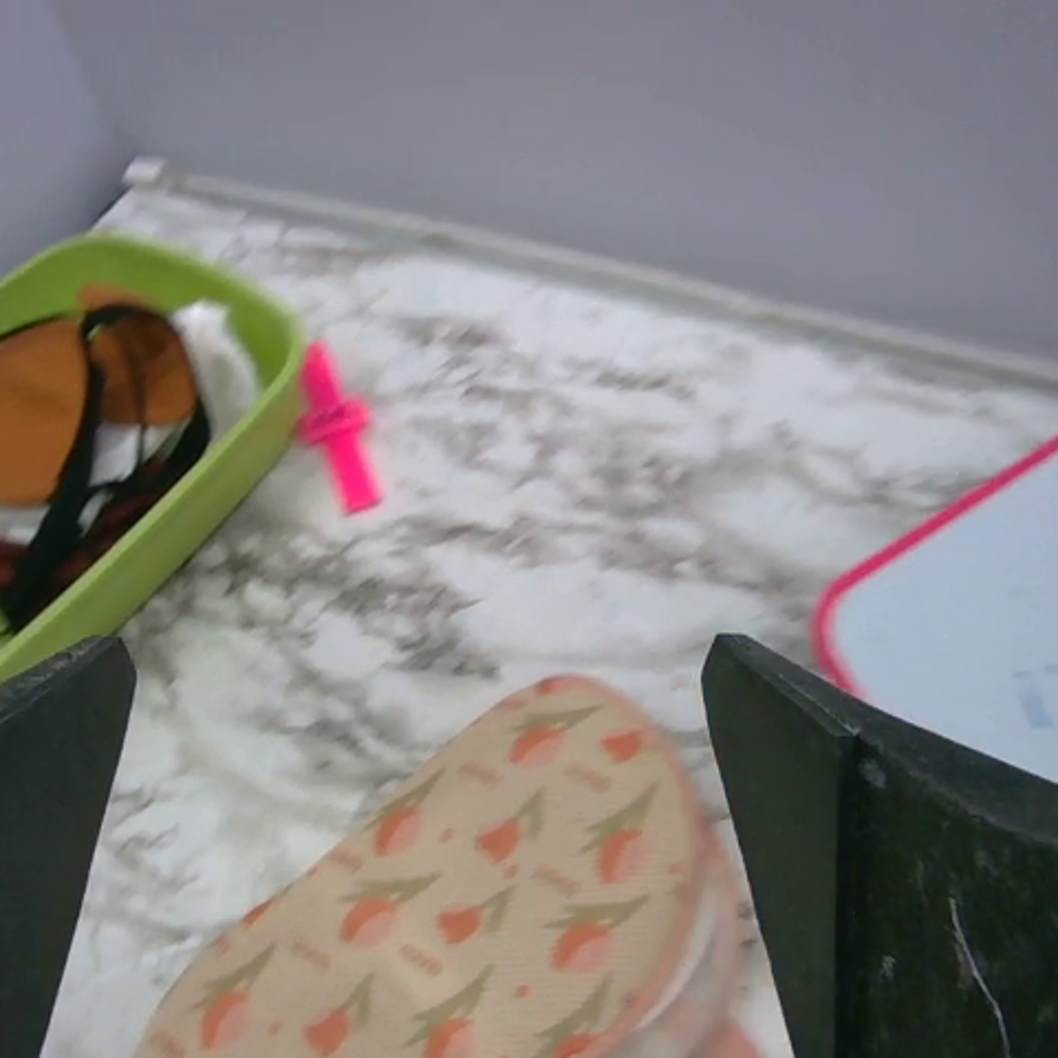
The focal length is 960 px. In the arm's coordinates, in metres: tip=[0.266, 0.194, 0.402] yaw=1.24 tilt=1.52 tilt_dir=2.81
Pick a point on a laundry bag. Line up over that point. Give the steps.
Laundry bag: at (508, 926)
Spot straight below the gripper: (545, 1053)
Offset right in the picture ≈ -0.012 m
Offset up in the picture ≈ 0.049 m
Picture right, in the arm's axes = (cos(yaw), sin(yaw)) = (cos(1.24), sin(1.24)) = (0.325, 0.946)
Picture up, in the arm's axes = (-sin(yaw), cos(yaw)) = (-0.946, 0.325)
Move = offset right * picture right + offset up * picture up = -0.012 * (0.325, 0.946) + 0.049 * (-0.946, 0.325) = (-0.050, 0.005) m
Target = tip + move = (0.266, 0.194) + (-0.050, 0.005) = (0.216, 0.199) m
Distance to move = sqrt((-0.050)^2 + 0.005^2) = 0.050 m
Already lined up (within 0.02 m)? 0.050 >= 0.02, so no
